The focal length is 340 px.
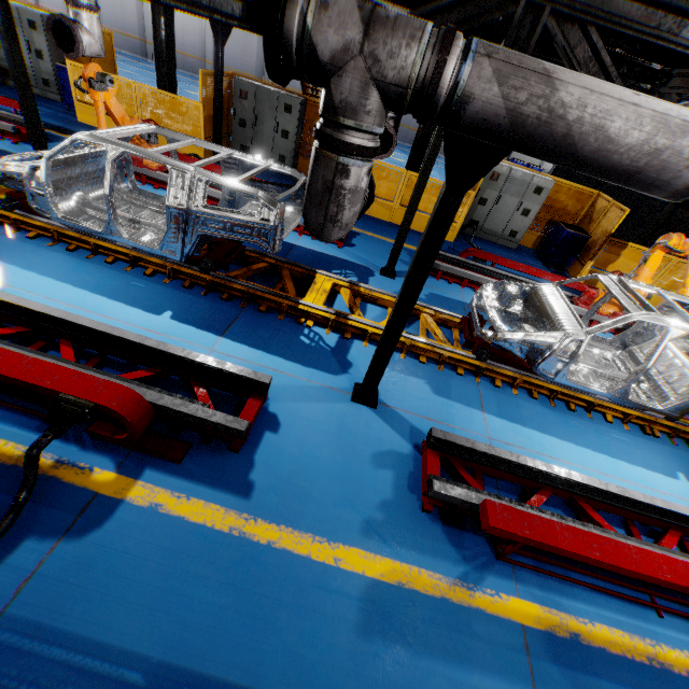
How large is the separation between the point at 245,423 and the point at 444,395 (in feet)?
9.88

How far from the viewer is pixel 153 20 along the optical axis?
9.46 m

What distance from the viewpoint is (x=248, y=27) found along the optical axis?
2.54 metres

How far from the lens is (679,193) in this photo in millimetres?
2318

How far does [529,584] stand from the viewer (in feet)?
11.2

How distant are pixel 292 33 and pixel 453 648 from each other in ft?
15.3

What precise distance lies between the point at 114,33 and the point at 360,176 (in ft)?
104

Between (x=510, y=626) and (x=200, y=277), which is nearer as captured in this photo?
(x=510, y=626)

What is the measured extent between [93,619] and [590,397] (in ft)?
22.3

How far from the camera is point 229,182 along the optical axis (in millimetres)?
4566

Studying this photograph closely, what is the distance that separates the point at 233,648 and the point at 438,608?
173cm

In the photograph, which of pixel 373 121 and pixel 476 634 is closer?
pixel 373 121

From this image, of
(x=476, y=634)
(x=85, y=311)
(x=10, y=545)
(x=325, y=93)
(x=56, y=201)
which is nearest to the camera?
(x=325, y=93)

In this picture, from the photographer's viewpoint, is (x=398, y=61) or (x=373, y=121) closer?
(x=398, y=61)

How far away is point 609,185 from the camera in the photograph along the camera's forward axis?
14.6 m

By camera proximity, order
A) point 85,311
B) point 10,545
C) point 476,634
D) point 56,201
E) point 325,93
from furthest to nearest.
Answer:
point 56,201 > point 85,311 > point 476,634 > point 10,545 > point 325,93

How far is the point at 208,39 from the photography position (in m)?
21.7

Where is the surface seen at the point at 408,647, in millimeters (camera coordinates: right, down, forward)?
(518, 2452, 2787)

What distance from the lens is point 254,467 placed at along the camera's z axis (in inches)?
142

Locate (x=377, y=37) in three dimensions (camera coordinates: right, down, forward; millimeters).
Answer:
(199, -1861, 2086)

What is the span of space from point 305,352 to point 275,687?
3561 millimetres

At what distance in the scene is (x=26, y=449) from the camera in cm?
319

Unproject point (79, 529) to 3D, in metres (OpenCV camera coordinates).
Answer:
(-2.19, 1.52, 2.84)
